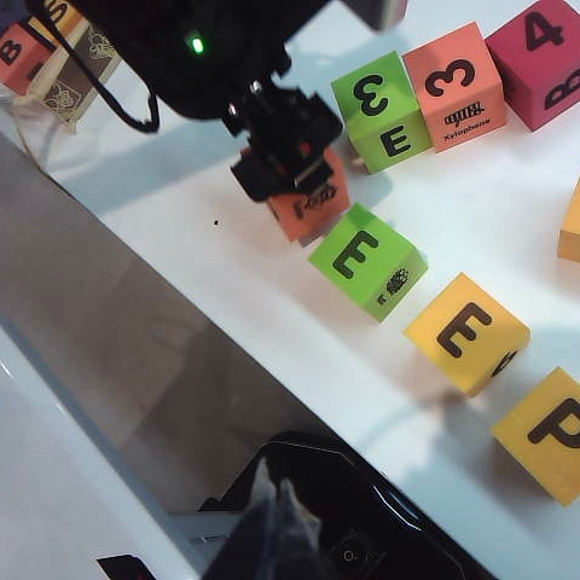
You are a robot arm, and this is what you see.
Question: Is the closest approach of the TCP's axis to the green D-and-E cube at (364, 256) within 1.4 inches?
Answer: no

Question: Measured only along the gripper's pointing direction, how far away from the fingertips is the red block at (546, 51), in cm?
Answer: approximately 29.9 centimetres

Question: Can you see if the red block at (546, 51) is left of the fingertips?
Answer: no

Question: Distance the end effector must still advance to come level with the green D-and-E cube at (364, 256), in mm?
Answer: approximately 241 millimetres

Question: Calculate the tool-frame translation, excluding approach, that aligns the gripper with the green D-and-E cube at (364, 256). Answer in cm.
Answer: 2.7 centimetres to the right, 8.1 centimetres down

